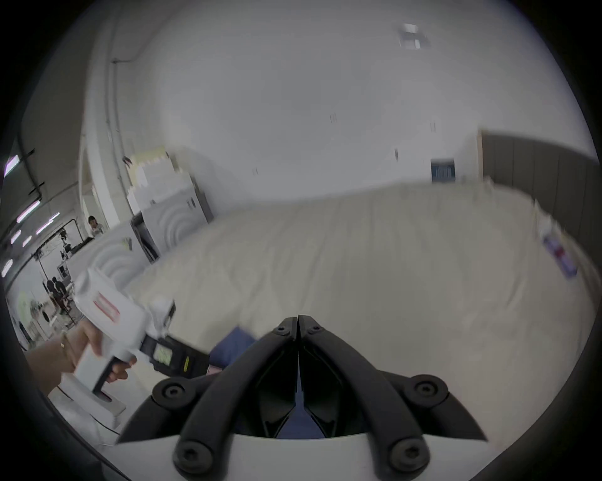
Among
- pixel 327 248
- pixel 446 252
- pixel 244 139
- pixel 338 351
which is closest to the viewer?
pixel 338 351

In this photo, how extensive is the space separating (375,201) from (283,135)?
744 mm

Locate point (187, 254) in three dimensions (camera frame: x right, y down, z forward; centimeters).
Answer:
(-58.0, 6.9, 79.4)

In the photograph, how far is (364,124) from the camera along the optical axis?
0.867 meters

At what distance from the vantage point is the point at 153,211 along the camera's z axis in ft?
3.217

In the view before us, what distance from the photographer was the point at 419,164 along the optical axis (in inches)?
34.27

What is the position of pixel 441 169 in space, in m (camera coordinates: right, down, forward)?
(0.874, -0.443, 0.827)

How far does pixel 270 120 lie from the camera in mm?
1014

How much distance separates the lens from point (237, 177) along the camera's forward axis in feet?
4.291

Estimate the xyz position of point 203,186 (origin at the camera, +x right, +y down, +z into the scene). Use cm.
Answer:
(-92.3, -51.0, 146.5)

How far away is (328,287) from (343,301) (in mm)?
53

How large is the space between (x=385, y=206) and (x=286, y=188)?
0.751 meters

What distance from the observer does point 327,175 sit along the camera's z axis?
109.9 cm

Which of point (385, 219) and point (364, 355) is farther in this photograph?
point (385, 219)

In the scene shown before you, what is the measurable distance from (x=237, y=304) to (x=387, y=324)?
1.096ft

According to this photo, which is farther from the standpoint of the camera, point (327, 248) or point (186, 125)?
point (186, 125)

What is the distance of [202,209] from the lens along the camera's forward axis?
1461 millimetres

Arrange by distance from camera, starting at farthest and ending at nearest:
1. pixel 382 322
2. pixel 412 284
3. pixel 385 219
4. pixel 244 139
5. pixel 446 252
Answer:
pixel 244 139 → pixel 385 219 → pixel 446 252 → pixel 412 284 → pixel 382 322

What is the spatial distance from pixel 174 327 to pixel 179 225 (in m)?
1.095

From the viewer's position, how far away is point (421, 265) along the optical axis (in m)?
0.348

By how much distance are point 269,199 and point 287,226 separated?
2.096 ft

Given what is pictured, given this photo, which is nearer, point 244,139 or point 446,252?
point 446,252

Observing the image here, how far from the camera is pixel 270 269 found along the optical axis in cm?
50.0
